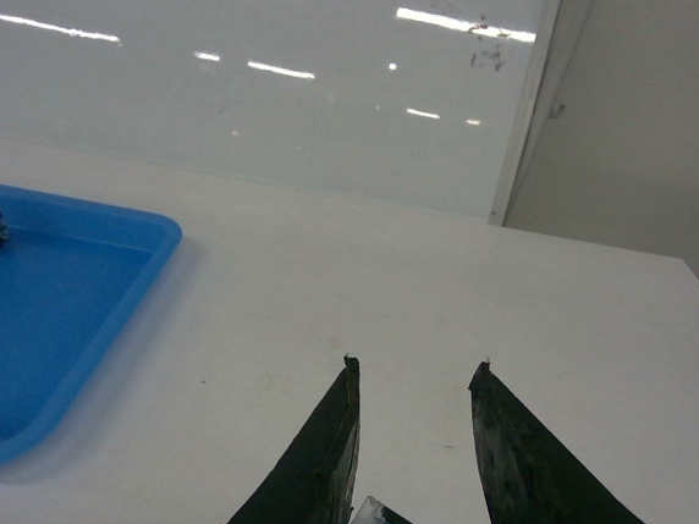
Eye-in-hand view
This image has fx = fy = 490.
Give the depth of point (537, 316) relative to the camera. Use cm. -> 49 centimetres
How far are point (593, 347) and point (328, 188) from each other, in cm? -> 36 centimetres
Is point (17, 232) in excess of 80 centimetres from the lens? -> no
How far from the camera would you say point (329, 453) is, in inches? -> 3 inches
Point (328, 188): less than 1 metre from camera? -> yes
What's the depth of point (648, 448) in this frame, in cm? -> 37 centimetres
